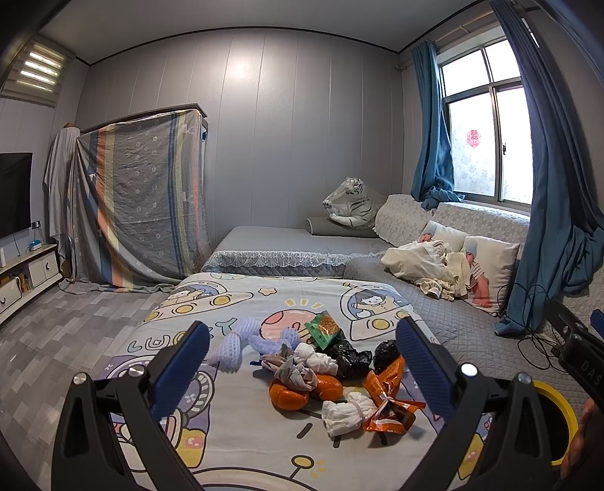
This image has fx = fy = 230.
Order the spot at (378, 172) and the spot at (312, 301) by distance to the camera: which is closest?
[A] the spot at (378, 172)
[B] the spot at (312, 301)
B
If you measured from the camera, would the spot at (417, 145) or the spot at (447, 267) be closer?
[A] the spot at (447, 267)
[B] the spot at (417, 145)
A
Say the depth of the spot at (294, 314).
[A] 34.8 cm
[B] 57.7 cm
B
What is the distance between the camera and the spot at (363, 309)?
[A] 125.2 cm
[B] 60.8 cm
B
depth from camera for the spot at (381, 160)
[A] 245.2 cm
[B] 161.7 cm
A
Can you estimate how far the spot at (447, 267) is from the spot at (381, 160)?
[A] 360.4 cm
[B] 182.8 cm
B
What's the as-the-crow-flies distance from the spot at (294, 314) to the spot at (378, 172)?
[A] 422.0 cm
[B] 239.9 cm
B
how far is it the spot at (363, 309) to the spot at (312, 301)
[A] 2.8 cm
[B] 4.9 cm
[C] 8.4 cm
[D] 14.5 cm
D
